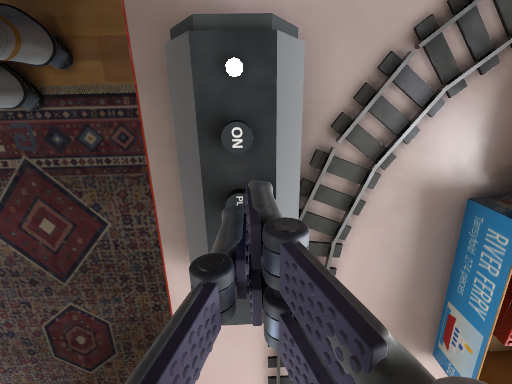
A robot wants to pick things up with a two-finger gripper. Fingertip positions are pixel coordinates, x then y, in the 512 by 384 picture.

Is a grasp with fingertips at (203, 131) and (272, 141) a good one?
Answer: Yes

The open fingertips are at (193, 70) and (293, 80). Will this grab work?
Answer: No

